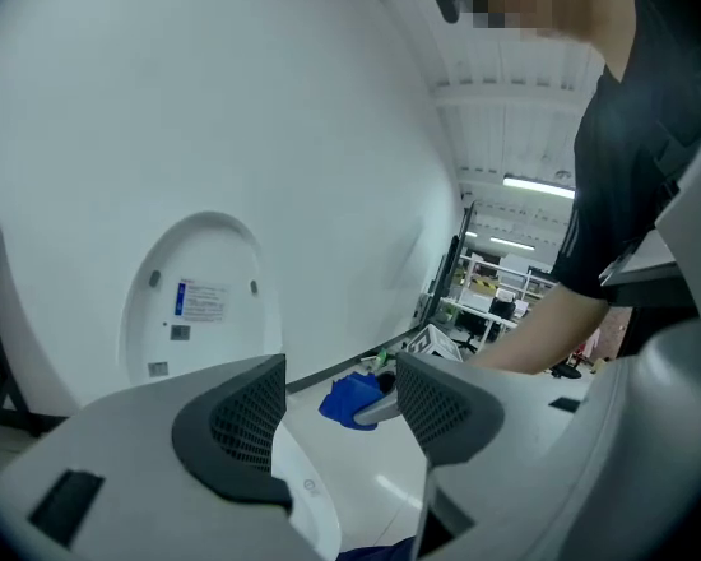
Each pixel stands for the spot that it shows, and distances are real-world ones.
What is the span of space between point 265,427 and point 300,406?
4.297 ft

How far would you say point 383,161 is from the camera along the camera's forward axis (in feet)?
3.626

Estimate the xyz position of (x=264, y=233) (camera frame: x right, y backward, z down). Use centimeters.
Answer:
(-31.5, -65.1, -16.7)

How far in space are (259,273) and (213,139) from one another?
16.86 inches

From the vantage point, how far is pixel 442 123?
71.96 inches

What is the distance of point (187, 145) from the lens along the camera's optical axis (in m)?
0.347

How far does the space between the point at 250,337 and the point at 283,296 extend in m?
0.283

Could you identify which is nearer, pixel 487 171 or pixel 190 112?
pixel 190 112

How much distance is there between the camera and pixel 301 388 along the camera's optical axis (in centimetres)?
121.5

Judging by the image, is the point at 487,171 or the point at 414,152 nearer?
the point at 414,152

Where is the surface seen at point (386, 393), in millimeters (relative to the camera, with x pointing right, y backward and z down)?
(63, -310, 196)

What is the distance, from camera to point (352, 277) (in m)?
1.176

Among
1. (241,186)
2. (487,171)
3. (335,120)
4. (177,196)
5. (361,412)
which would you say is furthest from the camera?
(487,171)

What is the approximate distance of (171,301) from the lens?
36.0cm

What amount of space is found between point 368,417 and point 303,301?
27.68 inches

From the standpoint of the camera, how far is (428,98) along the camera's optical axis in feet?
4.562

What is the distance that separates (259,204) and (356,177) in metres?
0.585

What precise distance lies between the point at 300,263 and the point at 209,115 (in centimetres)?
64.3

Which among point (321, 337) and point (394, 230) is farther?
point (394, 230)

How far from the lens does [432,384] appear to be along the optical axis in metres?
0.071

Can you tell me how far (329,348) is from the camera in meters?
1.233

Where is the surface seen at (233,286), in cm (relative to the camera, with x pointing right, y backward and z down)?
(-32.7, -49.2, 2.1)

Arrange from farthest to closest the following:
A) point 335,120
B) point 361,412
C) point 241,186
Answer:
1. point 335,120
2. point 241,186
3. point 361,412
